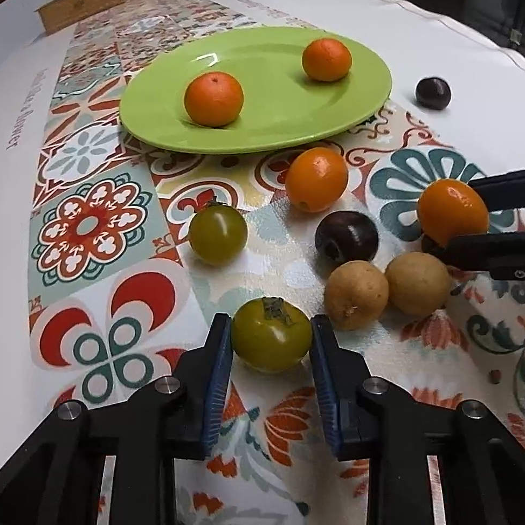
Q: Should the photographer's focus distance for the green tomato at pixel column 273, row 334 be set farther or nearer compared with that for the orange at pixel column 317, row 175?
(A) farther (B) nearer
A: (B) nearer
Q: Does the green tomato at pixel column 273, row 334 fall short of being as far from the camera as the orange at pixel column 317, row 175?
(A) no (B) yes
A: (B) yes
